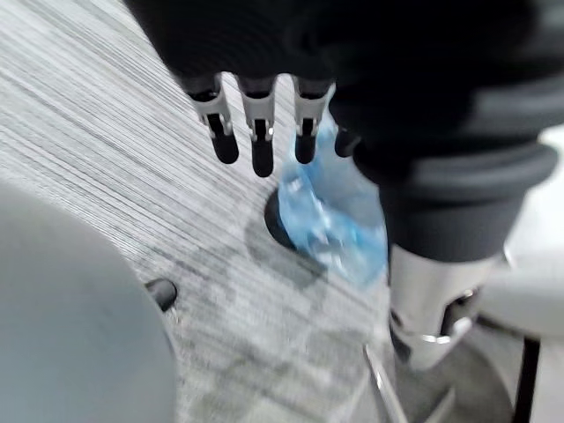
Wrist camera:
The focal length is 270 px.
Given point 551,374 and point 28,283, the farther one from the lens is point 551,374.
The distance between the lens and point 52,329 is 3 inches.
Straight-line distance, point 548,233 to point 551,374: 29 inches.
